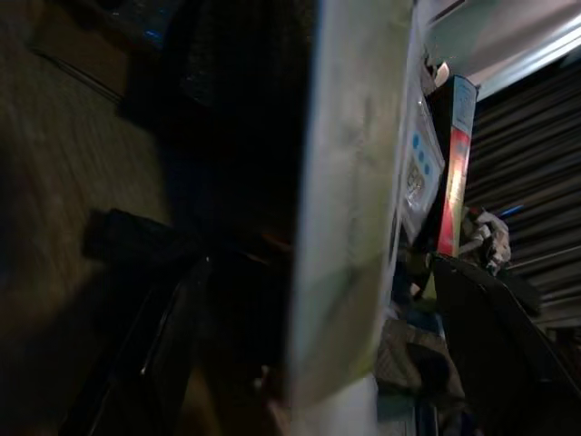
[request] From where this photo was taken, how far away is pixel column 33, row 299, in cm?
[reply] I'd estimate 8.5 cm.
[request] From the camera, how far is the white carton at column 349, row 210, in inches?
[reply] The depth is 3.6 in.
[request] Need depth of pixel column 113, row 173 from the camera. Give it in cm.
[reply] Approximately 11.0 cm.
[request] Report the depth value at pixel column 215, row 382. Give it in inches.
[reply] 4.4 in or so.
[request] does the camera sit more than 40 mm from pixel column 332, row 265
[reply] yes
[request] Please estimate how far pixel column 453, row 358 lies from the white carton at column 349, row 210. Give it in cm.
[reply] Best guess: 4.7 cm.
